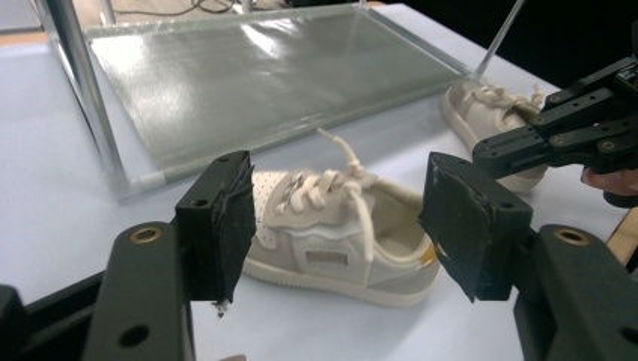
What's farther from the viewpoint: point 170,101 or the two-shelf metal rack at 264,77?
two-shelf metal rack at 264,77
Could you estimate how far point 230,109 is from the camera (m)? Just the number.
0.327
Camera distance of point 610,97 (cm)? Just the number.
20.3
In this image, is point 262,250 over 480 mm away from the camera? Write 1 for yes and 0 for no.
0
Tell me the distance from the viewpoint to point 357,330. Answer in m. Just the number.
0.204
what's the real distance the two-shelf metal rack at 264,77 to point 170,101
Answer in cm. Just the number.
10.9
